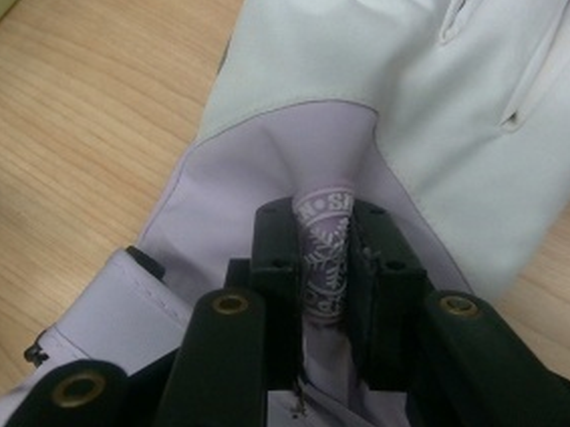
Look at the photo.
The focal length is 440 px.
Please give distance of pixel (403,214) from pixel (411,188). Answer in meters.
0.010 metres
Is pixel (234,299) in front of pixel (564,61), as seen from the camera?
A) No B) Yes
B) Yes
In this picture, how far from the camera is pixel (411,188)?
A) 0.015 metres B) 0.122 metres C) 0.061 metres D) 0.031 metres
B) 0.122 metres
